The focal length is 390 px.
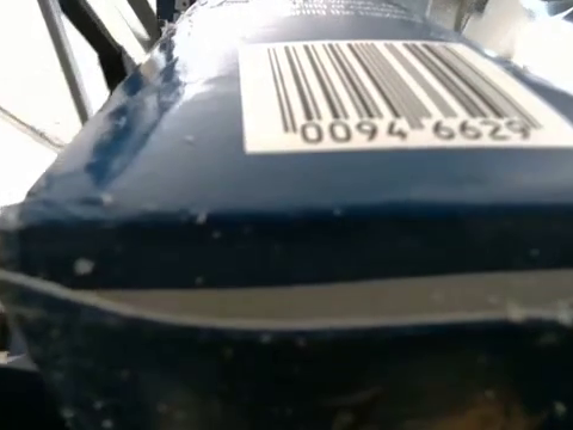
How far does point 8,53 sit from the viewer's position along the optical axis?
2.12 metres

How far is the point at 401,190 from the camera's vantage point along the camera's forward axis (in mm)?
51

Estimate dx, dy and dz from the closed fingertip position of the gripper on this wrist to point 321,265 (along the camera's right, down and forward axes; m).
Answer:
(-0.002, -0.013, -0.061)

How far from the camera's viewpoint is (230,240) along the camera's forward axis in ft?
0.16

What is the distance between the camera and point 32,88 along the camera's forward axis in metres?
2.39

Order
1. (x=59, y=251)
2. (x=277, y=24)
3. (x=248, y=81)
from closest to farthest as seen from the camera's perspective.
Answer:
1. (x=59, y=251)
2. (x=248, y=81)
3. (x=277, y=24)

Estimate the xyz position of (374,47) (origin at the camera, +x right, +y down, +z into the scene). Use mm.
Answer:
(19, -37, 85)

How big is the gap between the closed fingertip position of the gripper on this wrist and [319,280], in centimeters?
6.2

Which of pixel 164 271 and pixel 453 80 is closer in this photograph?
pixel 164 271

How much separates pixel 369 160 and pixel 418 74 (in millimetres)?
31

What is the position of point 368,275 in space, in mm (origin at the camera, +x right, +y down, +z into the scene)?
(10, 8, 49)

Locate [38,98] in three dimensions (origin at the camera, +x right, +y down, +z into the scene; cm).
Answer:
(-163.7, -77.0, 247.1)

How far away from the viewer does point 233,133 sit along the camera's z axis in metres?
0.06

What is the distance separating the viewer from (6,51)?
6.909 feet

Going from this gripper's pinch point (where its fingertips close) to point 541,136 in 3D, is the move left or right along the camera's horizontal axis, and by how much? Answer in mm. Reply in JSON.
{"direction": "right", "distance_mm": 33}

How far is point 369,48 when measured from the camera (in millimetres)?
85

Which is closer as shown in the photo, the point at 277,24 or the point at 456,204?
the point at 456,204

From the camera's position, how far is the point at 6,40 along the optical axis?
6.725 ft

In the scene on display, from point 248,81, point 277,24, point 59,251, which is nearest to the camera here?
point 59,251

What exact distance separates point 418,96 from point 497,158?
20mm

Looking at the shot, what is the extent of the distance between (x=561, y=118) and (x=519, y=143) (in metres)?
0.01

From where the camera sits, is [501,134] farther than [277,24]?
No

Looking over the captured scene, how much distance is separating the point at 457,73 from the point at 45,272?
78 millimetres

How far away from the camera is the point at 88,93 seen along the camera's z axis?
570 mm
